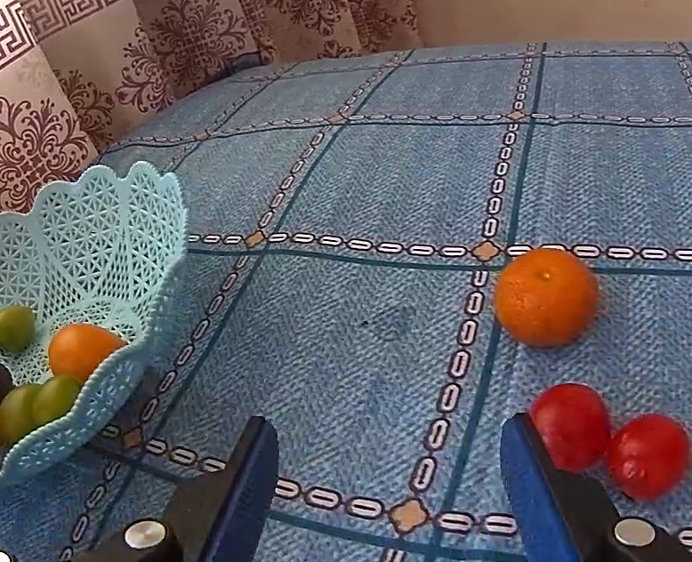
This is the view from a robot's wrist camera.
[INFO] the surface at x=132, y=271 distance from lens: 30.1 centimeters.
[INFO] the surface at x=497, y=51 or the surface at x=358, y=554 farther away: The surface at x=497, y=51.
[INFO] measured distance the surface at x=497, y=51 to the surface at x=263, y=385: 36.7 centimeters.
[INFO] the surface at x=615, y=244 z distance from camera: 22.8 centimeters.
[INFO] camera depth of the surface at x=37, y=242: 31.8 centimeters.
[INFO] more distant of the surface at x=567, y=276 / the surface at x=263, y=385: The surface at x=263, y=385.
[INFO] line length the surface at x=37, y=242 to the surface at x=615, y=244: 33.6 centimeters.
